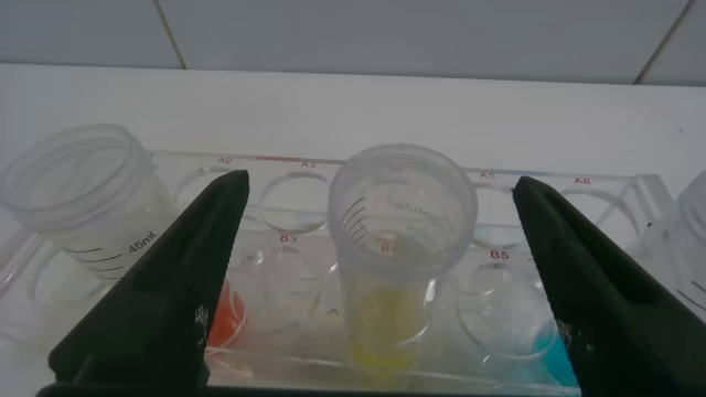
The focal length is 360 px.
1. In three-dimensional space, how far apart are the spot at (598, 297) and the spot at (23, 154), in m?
0.35 m
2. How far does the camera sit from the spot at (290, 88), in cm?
30 cm
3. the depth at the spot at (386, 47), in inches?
12 in
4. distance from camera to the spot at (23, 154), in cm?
26 cm
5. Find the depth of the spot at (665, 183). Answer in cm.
23 cm
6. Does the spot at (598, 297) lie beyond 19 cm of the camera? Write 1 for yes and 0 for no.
0
